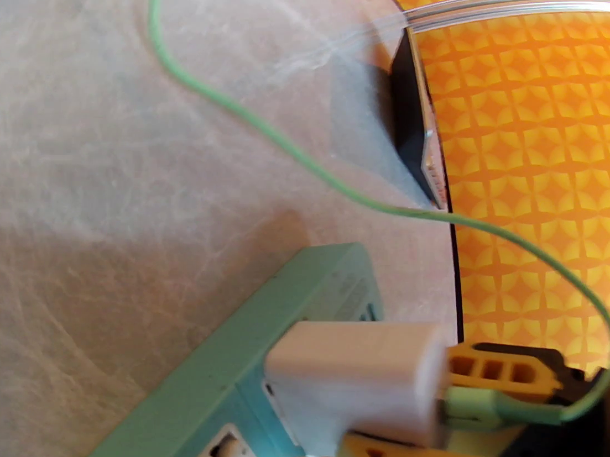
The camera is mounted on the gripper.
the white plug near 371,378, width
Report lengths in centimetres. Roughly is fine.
3 cm

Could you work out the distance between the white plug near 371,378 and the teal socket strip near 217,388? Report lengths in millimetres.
45 mm

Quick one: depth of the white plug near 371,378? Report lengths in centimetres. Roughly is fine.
9 cm

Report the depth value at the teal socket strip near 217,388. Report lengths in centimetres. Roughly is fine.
10 cm

